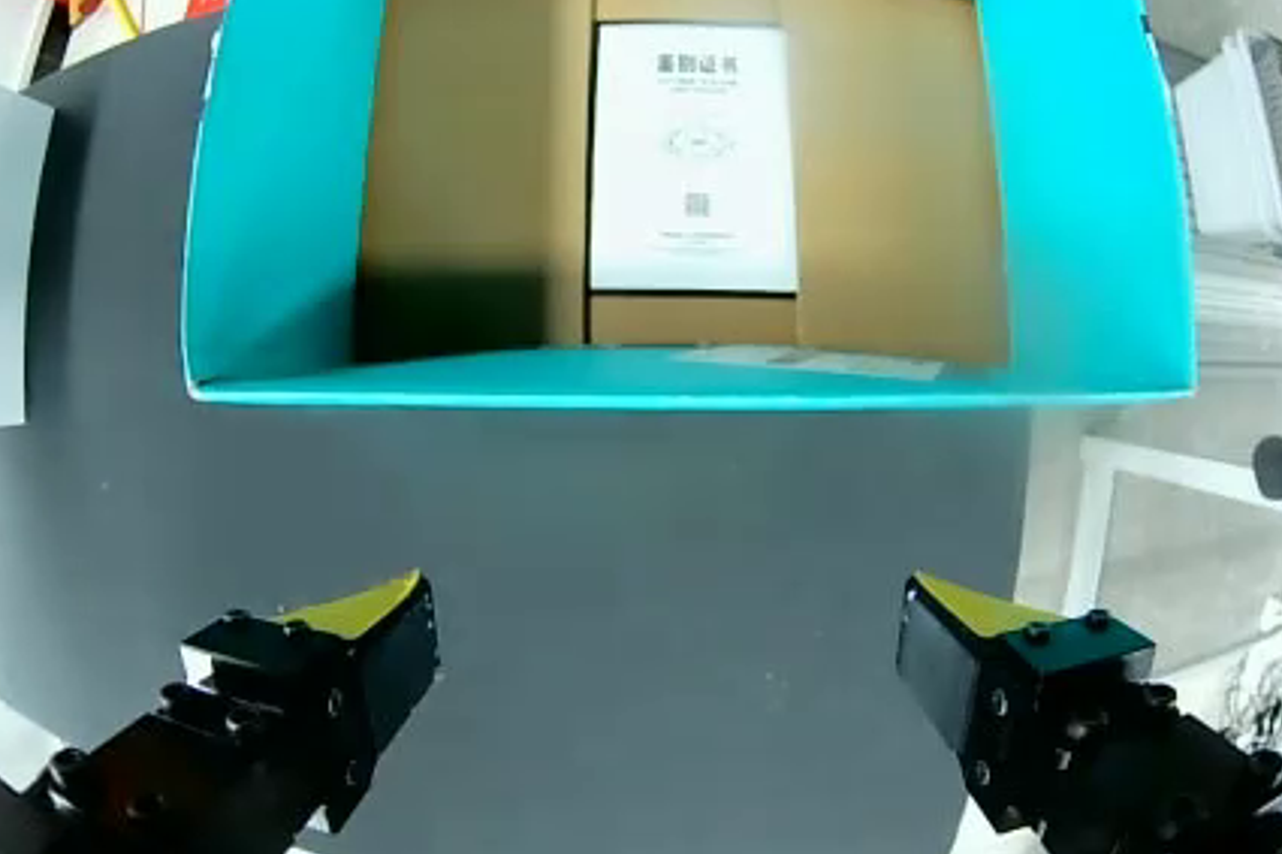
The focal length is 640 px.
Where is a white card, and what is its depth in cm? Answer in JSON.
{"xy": [692, 194], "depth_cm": 34.8}
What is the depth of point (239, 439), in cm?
34.5
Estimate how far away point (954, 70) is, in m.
0.35
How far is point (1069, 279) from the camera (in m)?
0.29
